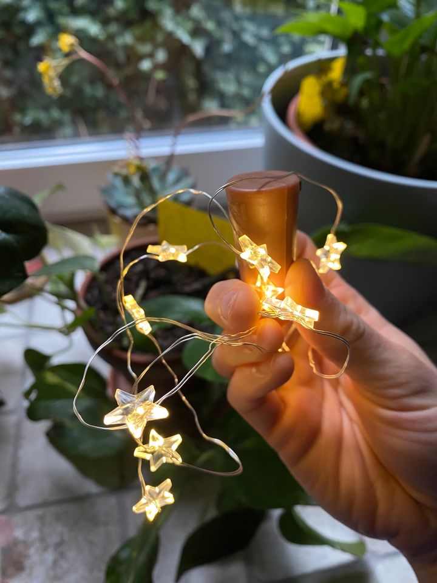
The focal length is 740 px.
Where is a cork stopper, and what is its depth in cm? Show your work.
Position in the image: (266, 217)
Edges: (260, 171), (274, 284)
Size in the image = √((274 - 260)² + (284 - 171)²) = 114 px
Physical size ≈ 5.3 cm
Distance = focal length × physical size / size in the image = 740 × 5.3 / 114 = 34.4 cm
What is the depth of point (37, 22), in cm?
66.7
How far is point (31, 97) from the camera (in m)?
0.708
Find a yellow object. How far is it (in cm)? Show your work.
Position in the image: (195, 234)
Edges: (159, 204), (233, 266)
Size in the image = √((233 - 159)² + (266 - 204)²) = 97 px
Physical size ≈ 6.7 cm
Distance = focal length × physical size / size in the image = 740 × 6.7 / 97 = 51.1 cm
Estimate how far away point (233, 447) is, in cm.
48.7
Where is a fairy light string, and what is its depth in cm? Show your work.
Position in the image: (143, 398)
Edges: (133, 509), (301, 174)
Size in the image = √((301 - 133)² + (509 - 174)²) = 375 px
Physical size ≈ 17.1 cm
Distance = focal length × physical size / size in the image = 740 × 17.1 / 375 = 33.7 cm
